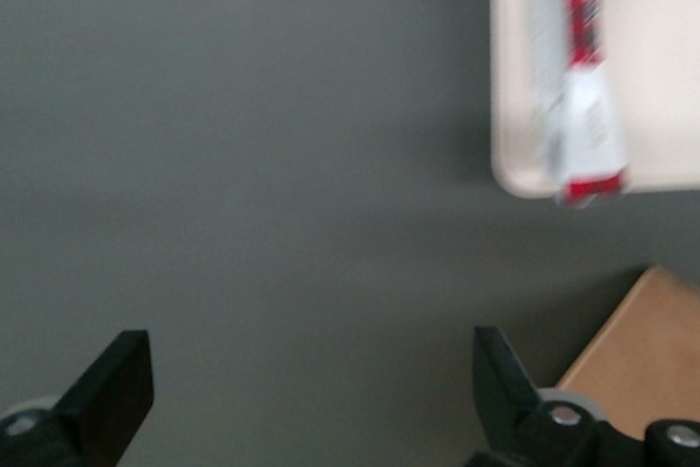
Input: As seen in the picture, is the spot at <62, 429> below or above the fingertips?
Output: Below
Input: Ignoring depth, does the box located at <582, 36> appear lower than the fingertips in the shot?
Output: No
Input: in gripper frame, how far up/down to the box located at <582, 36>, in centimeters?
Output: Up: 9.6 cm
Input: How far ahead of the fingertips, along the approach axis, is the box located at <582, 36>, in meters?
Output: Roughly 0.189 m
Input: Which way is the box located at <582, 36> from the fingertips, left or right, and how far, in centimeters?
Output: Right: 15.6 cm
